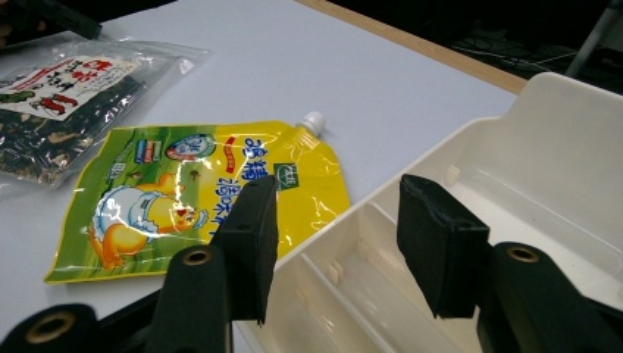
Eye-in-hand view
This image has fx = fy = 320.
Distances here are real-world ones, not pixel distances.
Measured point to point, the point at column 485, row 136 and the point at column 185, row 155 are 24 centimeters apart.
As far as I can tell, the point at column 485, row 136 is 24 centimeters from the camera.
As far as I can tell, the point at column 501, row 108 is 33 centimeters from the camera.
The depth of the point at column 460, row 84 is 36 centimeters.
Of the point at column 185, row 155 and the point at column 475, row 105, the one in front from the camera's view is the point at column 185, row 155.
The distance between the lens and the point at column 519, row 228 is 23 centimeters.
The 3D distance between the point at column 475, row 105 and the point at column 460, row 84 comes to 4 centimeters.
